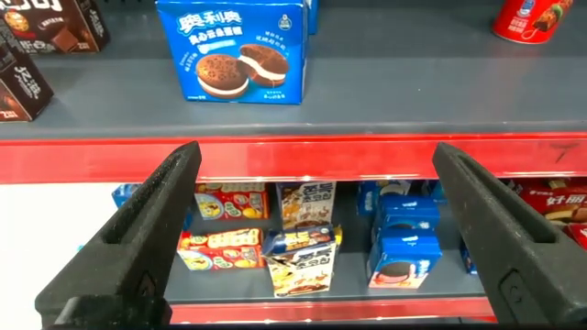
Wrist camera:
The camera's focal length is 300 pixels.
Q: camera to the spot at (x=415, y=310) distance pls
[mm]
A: Depth: 543 millimeters.
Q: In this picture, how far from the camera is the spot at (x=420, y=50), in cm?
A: The spot at (x=420, y=50) sits about 34.0 centimeters away.
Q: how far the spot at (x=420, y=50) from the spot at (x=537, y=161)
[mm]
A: Just about 167 millimeters.
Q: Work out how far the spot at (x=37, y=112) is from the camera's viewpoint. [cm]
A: The camera is 24.6 centimeters from the spot at (x=37, y=112).
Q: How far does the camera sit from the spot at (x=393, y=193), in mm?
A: I'd say 531 millimeters.
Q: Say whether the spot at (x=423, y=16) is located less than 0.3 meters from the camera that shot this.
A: no
